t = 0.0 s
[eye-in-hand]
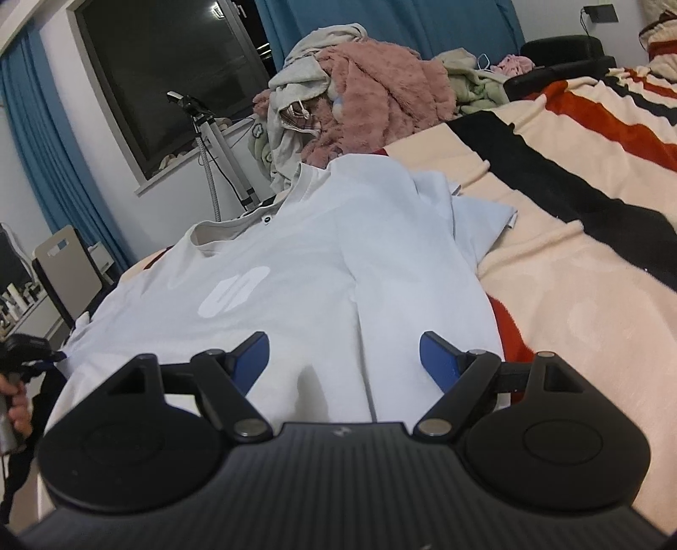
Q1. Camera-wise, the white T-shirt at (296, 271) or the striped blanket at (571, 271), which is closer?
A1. striped blanket

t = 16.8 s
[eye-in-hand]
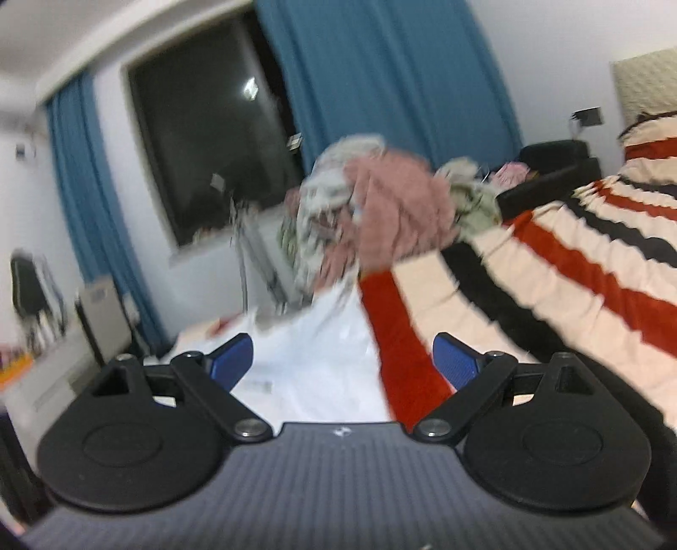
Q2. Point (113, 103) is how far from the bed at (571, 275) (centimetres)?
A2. 250.1

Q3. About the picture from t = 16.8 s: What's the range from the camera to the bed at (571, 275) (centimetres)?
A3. 45.1

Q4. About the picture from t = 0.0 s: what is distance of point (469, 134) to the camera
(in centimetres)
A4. 42.5

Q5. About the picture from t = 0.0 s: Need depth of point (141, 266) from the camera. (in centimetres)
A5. 53.7

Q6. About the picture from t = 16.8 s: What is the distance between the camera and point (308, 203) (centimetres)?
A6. 134.3

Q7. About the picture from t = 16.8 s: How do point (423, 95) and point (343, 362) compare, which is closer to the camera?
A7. point (343, 362)

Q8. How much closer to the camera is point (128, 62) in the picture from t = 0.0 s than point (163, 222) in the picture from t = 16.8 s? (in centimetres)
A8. 54.0

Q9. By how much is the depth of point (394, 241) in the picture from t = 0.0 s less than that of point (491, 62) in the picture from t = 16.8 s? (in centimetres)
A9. 130.2

